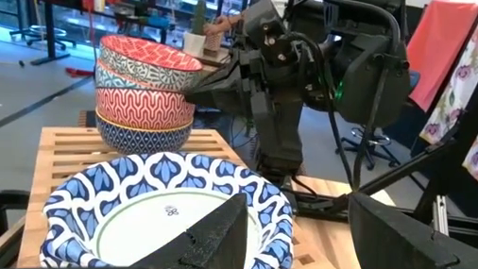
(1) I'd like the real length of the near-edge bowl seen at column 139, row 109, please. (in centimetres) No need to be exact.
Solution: 11
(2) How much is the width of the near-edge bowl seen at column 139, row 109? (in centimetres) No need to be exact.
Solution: 5
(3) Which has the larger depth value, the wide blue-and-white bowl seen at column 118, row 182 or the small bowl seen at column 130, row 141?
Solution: small bowl
